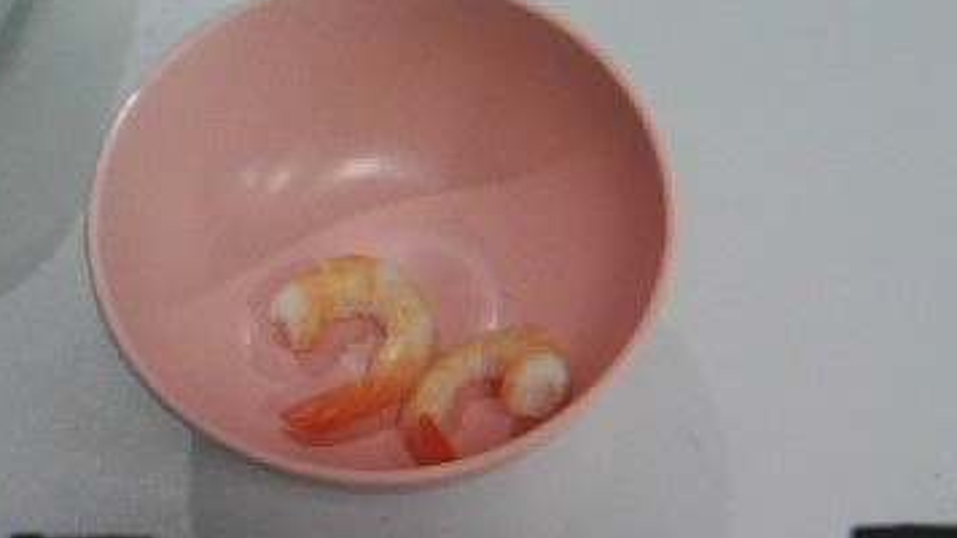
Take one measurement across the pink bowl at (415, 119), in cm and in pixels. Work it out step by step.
Actual span ≈ 13.3 cm
Edge pixels: (90, 229), (670, 229)
Apparent span = 670 - 90 = 580 px
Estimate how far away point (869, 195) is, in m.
0.38
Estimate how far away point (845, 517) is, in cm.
33.5
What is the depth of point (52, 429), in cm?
34.1
